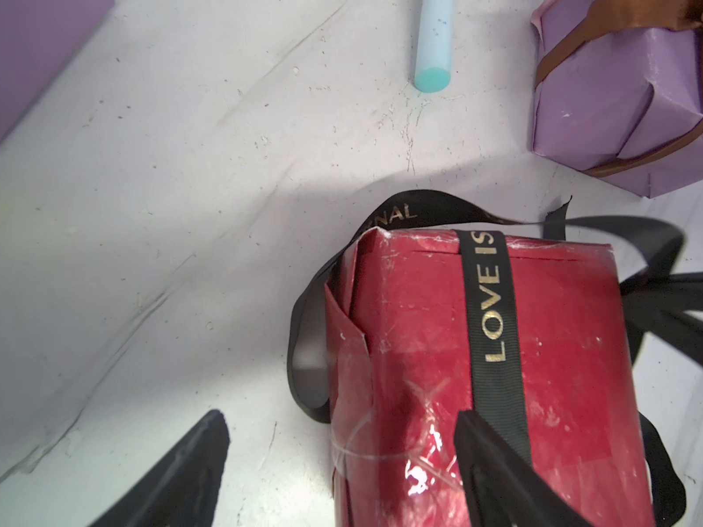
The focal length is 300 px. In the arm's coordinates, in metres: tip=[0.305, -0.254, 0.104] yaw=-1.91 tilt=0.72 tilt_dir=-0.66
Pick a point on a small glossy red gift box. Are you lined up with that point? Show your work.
Small glossy red gift box: pixel (401, 387)
Going straight down, the gripper lands at: (308, 381)
Offset right in the image ≈ 0.024 m
Offset up in the image ≈ 0.008 m, ignoring height (the point only appears below the landing spot because of the viewpoint)
Image right, in the arm's axes = (cos(yaw), sin(yaw)) = (cos(-1.91), sin(-1.91)) = (-0.333, -0.943)
Image up, in the arm's axes = (-sin(yaw), cos(yaw)) = (0.943, -0.333)
Move = offset right × image right + offset up × image up = 0.024 × (-0.333, -0.943) + 0.008 × (0.943, -0.333) = (0.000, -0.025) m
Goal = tip + move = (0.305, -0.254) + (0.000, -0.025) = (0.305, -0.279) m
Length of the move = √(0.000² + (-0.025)²) = 0.025 m
Lined up (within 0.02 m)? 0.025 ≥ 0.02, so no
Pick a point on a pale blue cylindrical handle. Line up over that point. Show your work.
Pale blue cylindrical handle: pixel (433, 66)
Going straight down, the gripper lands at: (308, 381)
Offset right in the image ≈ 0.078 m
Offset up in the image ≈ 0.196 m
Image right, in the arm's axes = (cos(yaw), sin(yaw)) = (cos(-1.91), sin(-1.91)) = (-0.333, -0.943)
Image up, in the arm's axes = (-sin(yaw), cos(yaw)) = (0.943, -0.333)
Move = offset right × image right + offset up × image up = 0.078 × (-0.333, -0.943) + 0.196 × (0.943, -0.333) = (0.159, -0.139) m
Goal = tip + move = (0.305, -0.254) + (0.159, -0.139) = (0.464, -0.393) m
Length of the move = √(0.159² + (-0.139)²) = 0.211 m
Lined up already (within 0.02 m)? 0.211 ≥ 0.02, so no
